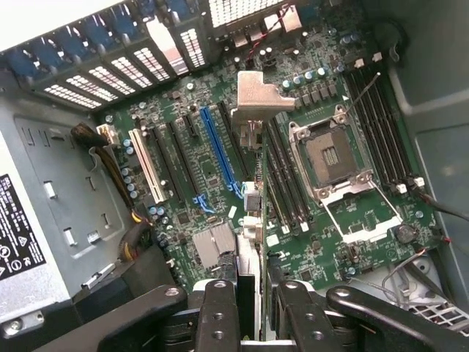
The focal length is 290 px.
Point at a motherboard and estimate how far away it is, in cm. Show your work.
Location: (334, 157)
Edges: (225, 51), (317, 289)
Apparent size = √((317 − 225)² + (289 − 51)²) = 255 px
Actual size ≈ 29.3 cm
Distance = focal length × actual size ÷ apparent size = 290 × 29.3 ÷ 255 = 33.3 cm
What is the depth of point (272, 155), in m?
0.326
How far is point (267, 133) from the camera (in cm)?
32.5
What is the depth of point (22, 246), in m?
0.192
